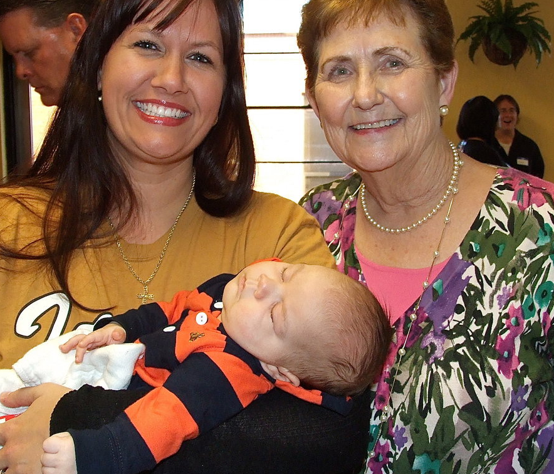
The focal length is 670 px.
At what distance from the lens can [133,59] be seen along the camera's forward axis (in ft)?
5.11

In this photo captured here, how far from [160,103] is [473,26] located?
6.49 meters

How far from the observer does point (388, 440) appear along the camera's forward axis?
164cm

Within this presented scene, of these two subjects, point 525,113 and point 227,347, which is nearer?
point 227,347

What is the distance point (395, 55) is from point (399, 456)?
3.31 feet

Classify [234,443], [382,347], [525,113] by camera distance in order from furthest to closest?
[525,113], [382,347], [234,443]

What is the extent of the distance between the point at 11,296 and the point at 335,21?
106 cm

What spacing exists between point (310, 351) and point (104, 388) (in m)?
0.43

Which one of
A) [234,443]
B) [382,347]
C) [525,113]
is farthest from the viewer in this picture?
[525,113]

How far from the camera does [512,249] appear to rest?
168 centimetres

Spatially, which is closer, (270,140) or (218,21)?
(218,21)

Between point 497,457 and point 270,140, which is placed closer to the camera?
point 497,457

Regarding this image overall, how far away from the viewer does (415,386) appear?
5.40ft

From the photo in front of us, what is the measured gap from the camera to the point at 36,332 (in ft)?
4.77

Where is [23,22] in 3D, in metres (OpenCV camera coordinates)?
(-1.21, -1.03, 3.23)

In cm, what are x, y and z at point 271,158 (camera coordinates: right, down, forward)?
(-6, -94, 805)

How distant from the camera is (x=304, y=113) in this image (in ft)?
26.5

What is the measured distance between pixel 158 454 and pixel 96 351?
31 cm

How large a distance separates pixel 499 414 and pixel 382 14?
104 cm

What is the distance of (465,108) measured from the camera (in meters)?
5.31

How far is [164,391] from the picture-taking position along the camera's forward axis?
4.04 feet

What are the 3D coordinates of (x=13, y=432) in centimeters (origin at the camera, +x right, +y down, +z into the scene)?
(-51, 38, 130)

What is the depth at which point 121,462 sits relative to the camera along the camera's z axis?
3.77ft
